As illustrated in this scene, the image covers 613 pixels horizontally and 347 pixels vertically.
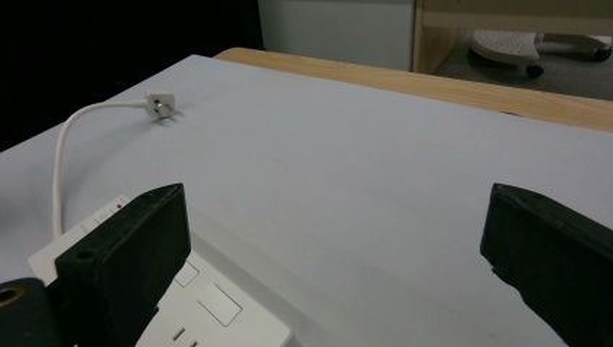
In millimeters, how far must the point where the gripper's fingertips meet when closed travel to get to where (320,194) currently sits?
170

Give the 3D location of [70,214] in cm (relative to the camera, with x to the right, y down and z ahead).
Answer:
(-23.9, 4.2, 31.6)

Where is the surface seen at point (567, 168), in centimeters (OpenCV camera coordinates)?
(21.8, -0.4, 26.0)

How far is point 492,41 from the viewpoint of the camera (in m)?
1.578

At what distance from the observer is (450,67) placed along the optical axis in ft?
5.365

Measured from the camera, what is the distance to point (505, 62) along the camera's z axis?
1511 millimetres

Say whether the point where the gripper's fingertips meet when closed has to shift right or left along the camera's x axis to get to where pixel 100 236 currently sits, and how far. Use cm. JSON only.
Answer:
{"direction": "left", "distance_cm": 5.3}

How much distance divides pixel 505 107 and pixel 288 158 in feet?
0.856

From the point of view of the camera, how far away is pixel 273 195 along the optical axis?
0.952ft

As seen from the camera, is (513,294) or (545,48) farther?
(545,48)

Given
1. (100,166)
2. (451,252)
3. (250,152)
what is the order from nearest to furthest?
(451,252) < (250,152) < (100,166)

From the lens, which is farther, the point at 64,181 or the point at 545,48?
the point at 545,48

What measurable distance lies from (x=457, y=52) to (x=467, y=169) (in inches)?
69.42

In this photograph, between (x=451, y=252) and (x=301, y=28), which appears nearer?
(x=451, y=252)

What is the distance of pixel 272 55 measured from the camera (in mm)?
604

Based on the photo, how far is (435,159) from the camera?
0.292 m

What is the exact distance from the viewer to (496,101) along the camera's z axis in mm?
378

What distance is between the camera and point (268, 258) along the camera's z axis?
0.241 metres

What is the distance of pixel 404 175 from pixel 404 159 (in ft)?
0.074

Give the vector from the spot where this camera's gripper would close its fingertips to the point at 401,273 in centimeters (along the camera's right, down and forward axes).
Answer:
(5.6, 6.2, 10.2)

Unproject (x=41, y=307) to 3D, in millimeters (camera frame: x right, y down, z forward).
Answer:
(-44, 22, 52)

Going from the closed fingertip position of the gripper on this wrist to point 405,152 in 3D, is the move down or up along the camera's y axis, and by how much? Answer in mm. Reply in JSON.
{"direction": "up", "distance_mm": 27}

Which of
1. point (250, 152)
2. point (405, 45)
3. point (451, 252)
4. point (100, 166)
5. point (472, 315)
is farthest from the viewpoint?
point (405, 45)

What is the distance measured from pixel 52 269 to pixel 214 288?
136mm

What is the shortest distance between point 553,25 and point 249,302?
1.428 m

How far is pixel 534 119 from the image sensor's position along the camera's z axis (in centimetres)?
31.3
